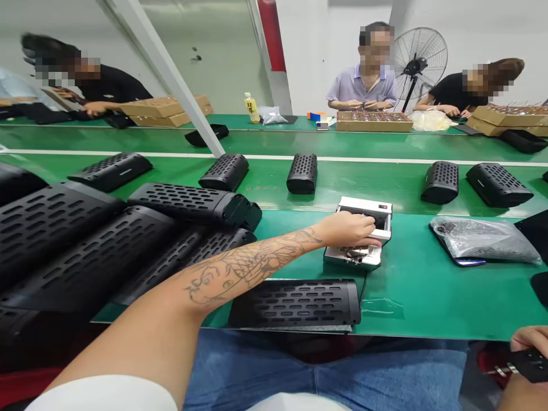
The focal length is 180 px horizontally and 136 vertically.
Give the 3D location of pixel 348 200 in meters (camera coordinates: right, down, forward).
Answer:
(0.173, -0.017, 0.401)

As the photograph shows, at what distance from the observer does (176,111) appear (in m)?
1.372

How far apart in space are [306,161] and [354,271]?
1.721ft

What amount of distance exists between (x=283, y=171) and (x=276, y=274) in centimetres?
55.6

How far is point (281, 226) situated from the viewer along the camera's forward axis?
0.571 metres

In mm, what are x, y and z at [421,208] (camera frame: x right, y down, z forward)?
(495, 14, 505)

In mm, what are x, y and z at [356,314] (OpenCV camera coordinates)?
(138, 251, 280)

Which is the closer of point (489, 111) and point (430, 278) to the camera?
point (430, 278)

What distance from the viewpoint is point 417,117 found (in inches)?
37.01

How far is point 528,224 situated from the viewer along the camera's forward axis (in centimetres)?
36.1

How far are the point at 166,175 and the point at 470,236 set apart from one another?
1242 mm

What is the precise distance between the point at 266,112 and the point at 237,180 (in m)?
0.927

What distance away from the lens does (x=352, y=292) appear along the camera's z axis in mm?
301

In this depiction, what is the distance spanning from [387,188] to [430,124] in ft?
2.673

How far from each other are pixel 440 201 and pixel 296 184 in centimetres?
50.3

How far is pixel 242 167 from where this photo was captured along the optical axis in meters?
0.808

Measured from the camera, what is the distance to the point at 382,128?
99.8cm

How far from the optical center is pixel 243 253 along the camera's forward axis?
301 millimetres

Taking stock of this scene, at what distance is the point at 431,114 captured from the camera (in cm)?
88.3

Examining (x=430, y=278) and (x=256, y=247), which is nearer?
(x=256, y=247)

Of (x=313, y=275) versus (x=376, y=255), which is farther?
(x=313, y=275)
